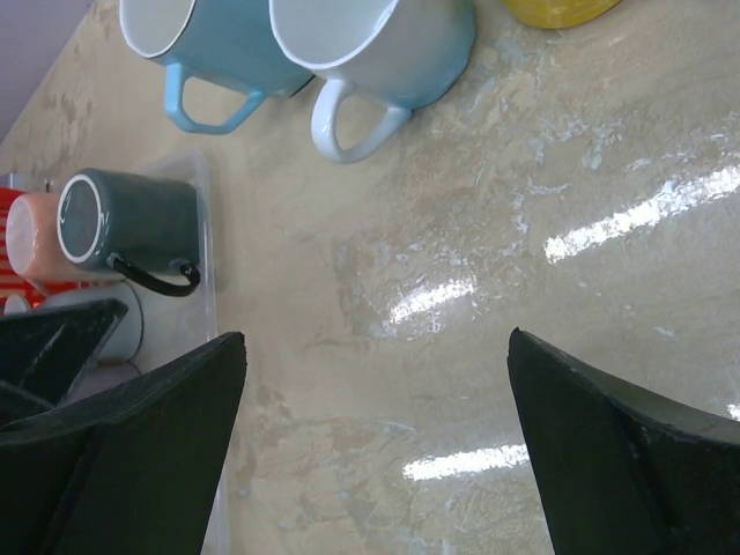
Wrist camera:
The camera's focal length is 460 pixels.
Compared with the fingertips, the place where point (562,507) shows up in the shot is lower.
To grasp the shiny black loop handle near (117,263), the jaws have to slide left.
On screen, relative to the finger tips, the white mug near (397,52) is higher.
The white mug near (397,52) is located 15.0 cm from the end effector's fingertips.
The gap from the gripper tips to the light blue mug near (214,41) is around 21.4 cm.
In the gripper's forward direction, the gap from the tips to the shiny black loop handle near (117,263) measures 15.6 cm.
